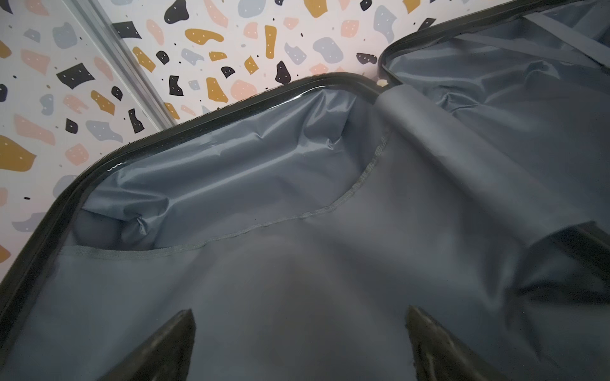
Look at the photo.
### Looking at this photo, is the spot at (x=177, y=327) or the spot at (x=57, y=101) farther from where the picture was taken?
The spot at (x=57, y=101), it's more distant.

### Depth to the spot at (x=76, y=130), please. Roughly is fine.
Roughly 345 mm from the viewpoint.

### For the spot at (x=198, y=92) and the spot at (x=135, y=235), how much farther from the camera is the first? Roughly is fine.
Depth difference is 137 mm.

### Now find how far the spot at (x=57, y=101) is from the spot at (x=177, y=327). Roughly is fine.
About 448 mm apart.

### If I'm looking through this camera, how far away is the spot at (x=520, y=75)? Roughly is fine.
The spot at (x=520, y=75) sits about 347 mm away.

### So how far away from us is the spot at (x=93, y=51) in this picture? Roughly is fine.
Depth: 374 mm.

